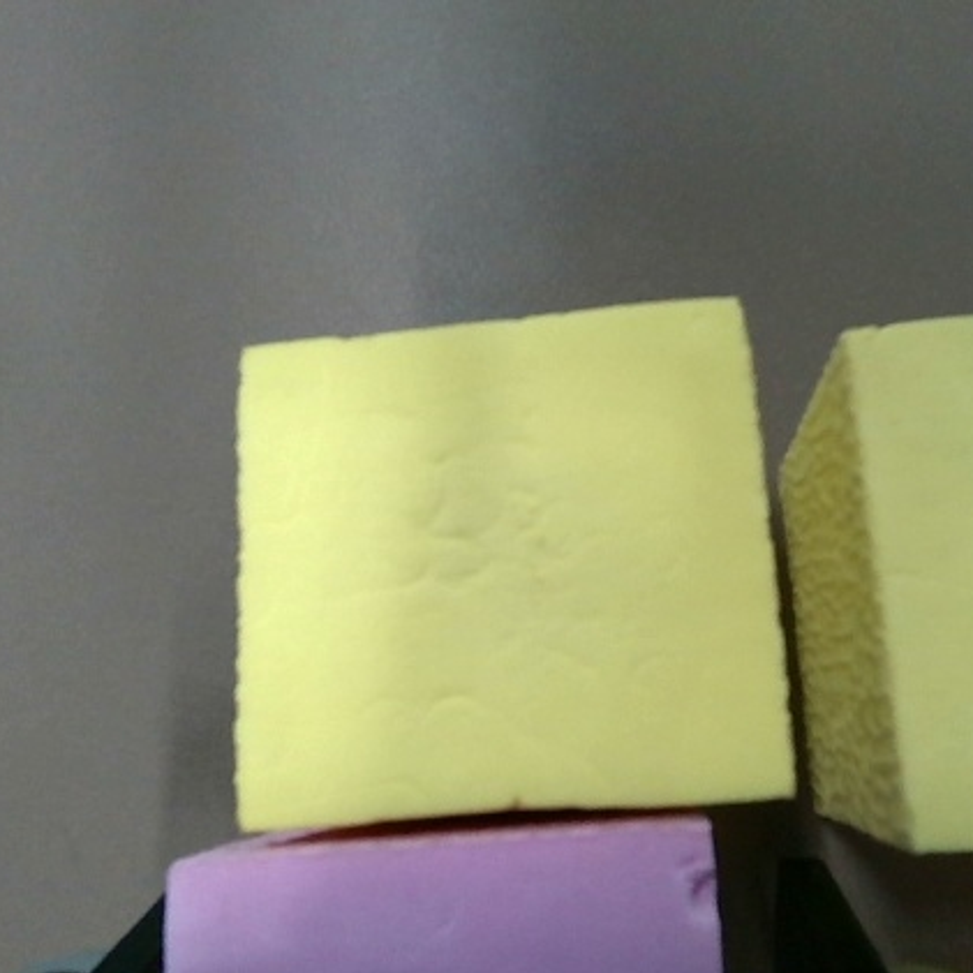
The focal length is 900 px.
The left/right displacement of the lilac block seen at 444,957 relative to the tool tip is three millimetres to the left.
